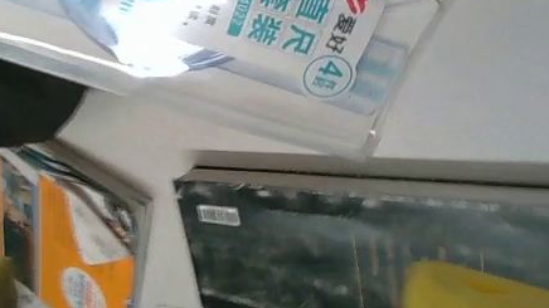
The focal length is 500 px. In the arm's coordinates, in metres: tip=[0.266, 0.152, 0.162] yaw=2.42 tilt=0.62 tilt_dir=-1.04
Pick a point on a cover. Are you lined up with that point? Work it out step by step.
Cover: pixel (301, 265)
Where the gripper would land, going straight down: (409, 103)
Error right in the picture ≈ -0.040 m
Error up in the picture ≈ -0.089 m
Picture right, in the arm's axes = (cos(yaw), sin(yaw)) = (cos(2.42), sin(2.42)) = (-0.751, 0.661)
Picture up, in the arm's axes = (-sin(yaw), cos(yaw)) = (-0.661, -0.751)
Move = error right * picture right + error up * picture up = -0.040 * (-0.751, 0.661) + (-0.089) * (-0.661, -0.751) = (0.089, 0.040) m
Target = tip + move = (0.266, 0.152) + (0.089, 0.040) = (0.355, 0.192) m
Length of the move = sqrt(0.089^2 + 0.040^2) = 0.098 m
Lined up (within 0.02 m)? 0.098 >= 0.02, so no
